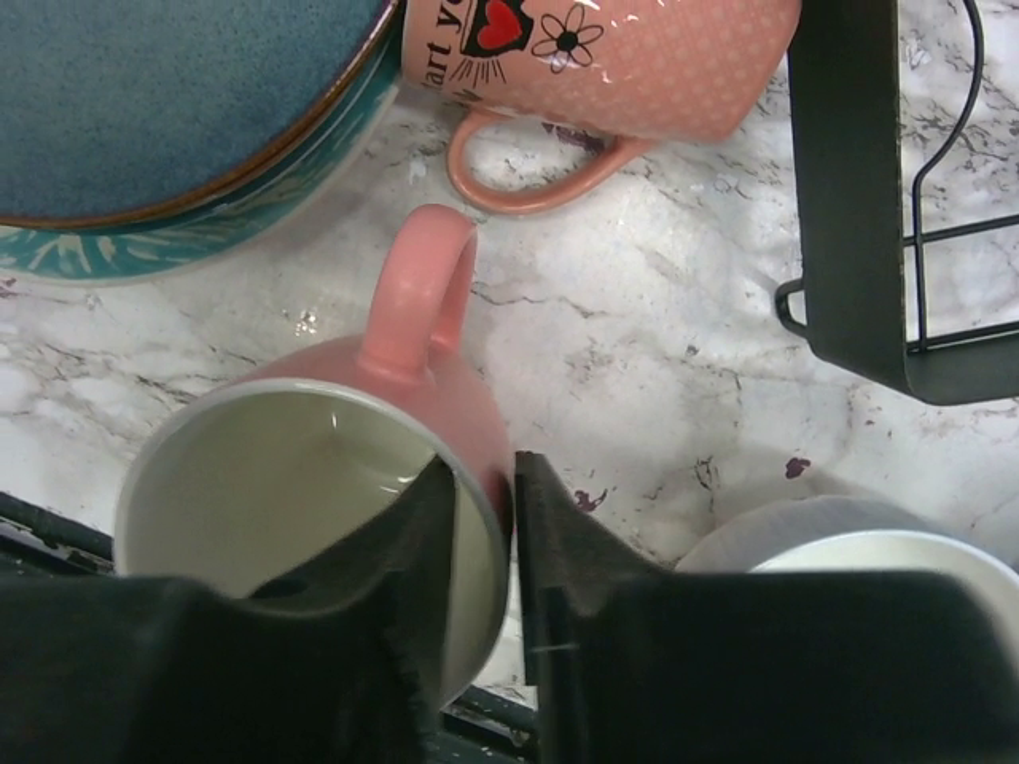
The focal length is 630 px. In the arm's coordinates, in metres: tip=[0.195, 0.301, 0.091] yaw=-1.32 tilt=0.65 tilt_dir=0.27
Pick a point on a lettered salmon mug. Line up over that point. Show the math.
Lettered salmon mug: at (645, 72)
Where the gripper would land: (490, 468)
Offset right in the image: about 0.038 m
Offset up in the image: about 0.092 m
Image right, in the arm's axes = (cos(yaw), sin(yaw)) = (cos(-1.32), sin(-1.32)) = (0.248, -0.969)
Image up, in the arm's axes = (-sin(yaw), cos(yaw)) = (0.969, 0.248)
Move = offset right * image right + offset up * image up = 0.038 * (0.248, -0.969) + 0.092 * (0.969, 0.248) = (0.099, -0.014) m
Target = tip + move = (0.195, 0.301) + (0.099, -0.014) = (0.294, 0.287) m
Length of the move = sqrt(0.099^2 + (-0.014)^2) = 0.100 m
Already lined up (within 0.02 m)? 0.100 >= 0.02, so no
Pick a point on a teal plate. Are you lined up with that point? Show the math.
Teal plate: at (58, 255)
Where the gripper would land: (490, 468)
Offset right in the image: about -0.132 m
Offset up in the image: about 0.052 m
Image right, in the arm's axes = (cos(yaw), sin(yaw)) = (cos(-1.32), sin(-1.32)) = (0.248, -0.969)
Image up, in the arm's axes = (-sin(yaw), cos(yaw)) = (0.969, 0.248)
Move = offset right * image right + offset up * image up = -0.132 * (0.248, -0.969) + 0.052 * (0.969, 0.248) = (0.018, 0.141) m
Target = tip + move = (0.195, 0.301) + (0.018, 0.141) = (0.213, 0.442) m
Length of the move = sqrt(0.018^2 + 0.141^2) = 0.142 m
Lined up (within 0.02 m)? 0.142 >= 0.02, so no
